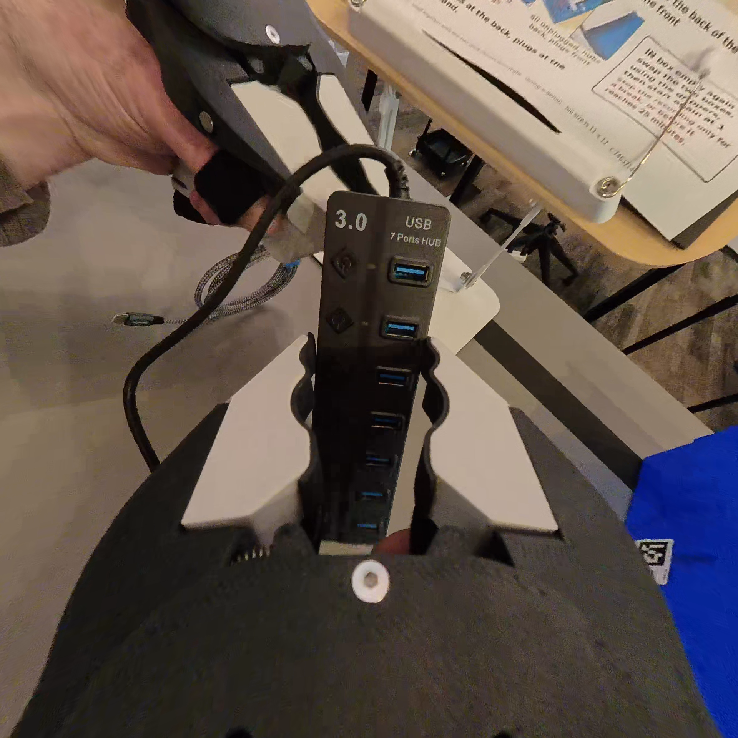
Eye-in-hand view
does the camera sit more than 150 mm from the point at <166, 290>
yes

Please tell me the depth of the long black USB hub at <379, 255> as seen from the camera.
~117 mm

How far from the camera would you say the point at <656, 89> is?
~175 mm

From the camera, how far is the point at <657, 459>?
~319 mm

